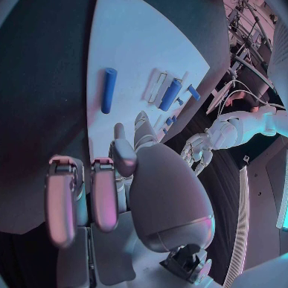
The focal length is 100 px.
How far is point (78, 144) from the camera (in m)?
0.16
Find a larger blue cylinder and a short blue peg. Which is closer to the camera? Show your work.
Larger blue cylinder: pixel (170, 95), depth ≈ 18.3 cm
Short blue peg: pixel (108, 89), depth ≈ 10.4 cm
Depths: 10.4 < 18.3
Closer to the camera: short blue peg
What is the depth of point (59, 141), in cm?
12.1
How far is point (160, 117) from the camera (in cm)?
30.0
